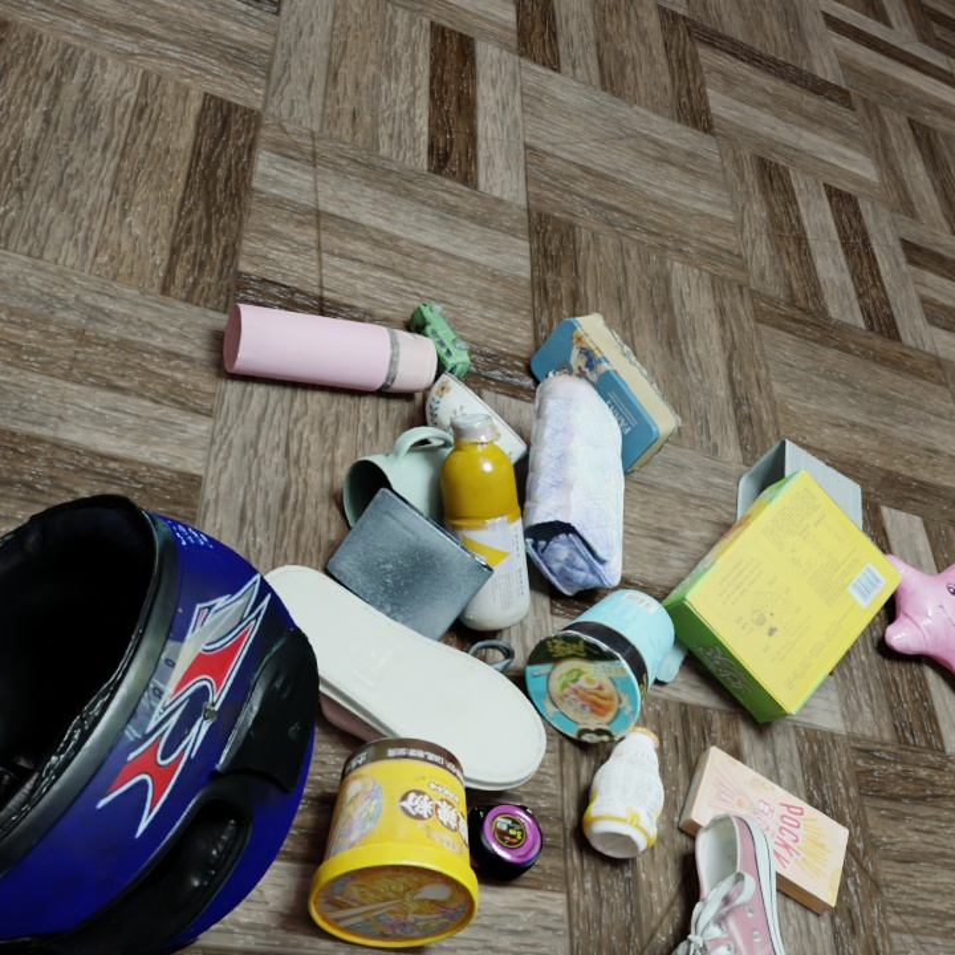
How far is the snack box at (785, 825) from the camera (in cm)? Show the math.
Edges: (691, 782), (841, 875)
Actual size across the line of sight ≈ 16.1 cm
Size in the image = √((841 − 691)² + (875 − 782)²) = 176 px
Focal length ≈ 1220 px
Distance from the camera = focal length × actual size / size in the image = 1220 × 16.1 / 176 = 111.6 cm
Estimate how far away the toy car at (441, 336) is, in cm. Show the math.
Edges: (416, 307), (467, 373)
Actual size across the line of sight ≈ 8.7 cm
Size in the image = √((467 − 416)² + (373 − 307)²) = 83 px
Distance from the camera = focal length × actual size / size in the image = 1220 × 8.7 / 83 = 127.9 cm
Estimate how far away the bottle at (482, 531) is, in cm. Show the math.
Edges: (466, 413), (502, 629)
Actual size across the line of sight ≈ 19.3 cm
Size in the image = √((502 − 466)² + (629 − 413)²) = 219 px
Distance from the camera = focal length × actual size / size in the image = 1220 × 19.3 / 219 = 107.5 cm
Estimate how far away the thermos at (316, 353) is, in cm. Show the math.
Edges: (223, 337), (437, 365)
Actual size across the line of sight ≈ 21.0 cm
Size in the image = √((437 − 223)² + (365 − 337)²) = 216 px
Distance from the camera = focal length × actual size / size in the image = 1220 × 21.0 / 216 = 118.6 cm
